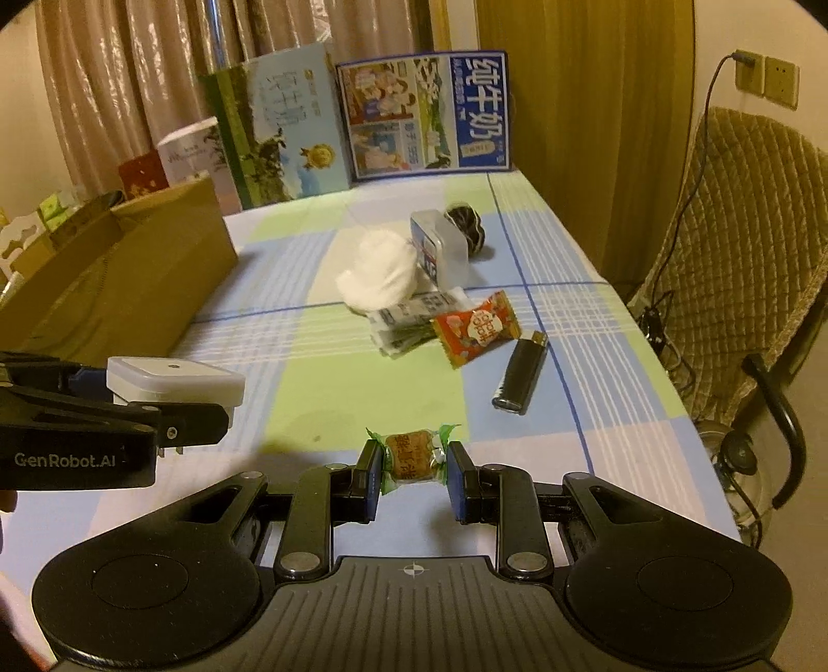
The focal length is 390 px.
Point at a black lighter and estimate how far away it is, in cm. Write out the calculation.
Location: (513, 393)
Opposite edges: (507, 365), (538, 376)
Size in pixels = sqrt((538 - 507)^2 + (376 - 365)^2) = 33 px
Actual size ≈ 2.4 cm
Distance = focal length * actual size / size in pixels = 390 * 2.4 / 33 = 28.4 cm
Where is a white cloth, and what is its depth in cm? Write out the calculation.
Location: (381, 278)
Opposite edges: (358, 311), (405, 238)
Size in pixels = sqrt((405 - 358)^2 + (311 - 238)^2) = 87 px
Actual size ≈ 8.1 cm
Distance = focal length * actual size / size in pixels = 390 * 8.1 / 87 = 36.3 cm
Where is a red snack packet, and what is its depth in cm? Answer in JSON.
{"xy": [464, 332], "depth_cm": 29.5}
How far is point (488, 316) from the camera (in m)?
0.30
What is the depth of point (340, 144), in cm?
55.9
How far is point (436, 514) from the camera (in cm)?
21.1
